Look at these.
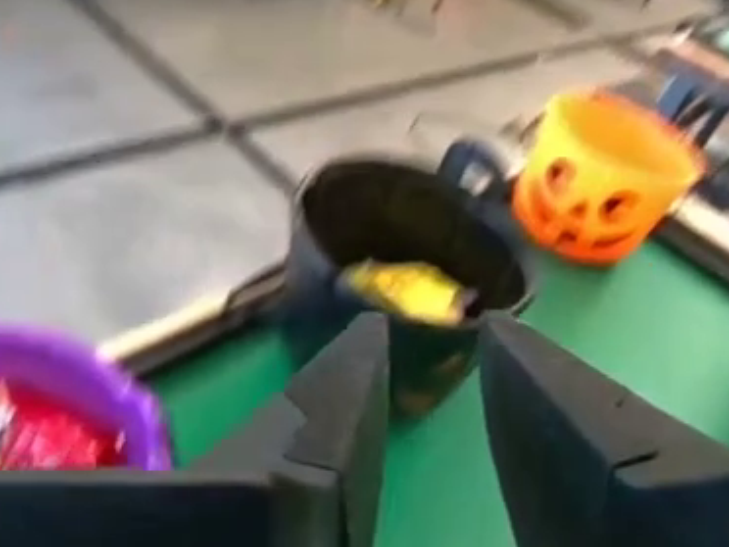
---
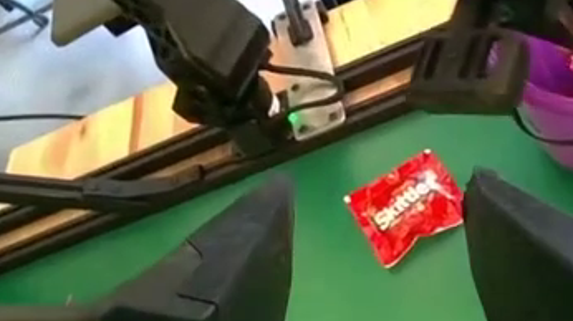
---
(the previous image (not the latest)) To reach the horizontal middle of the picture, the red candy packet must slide right.
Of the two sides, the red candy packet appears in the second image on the right.
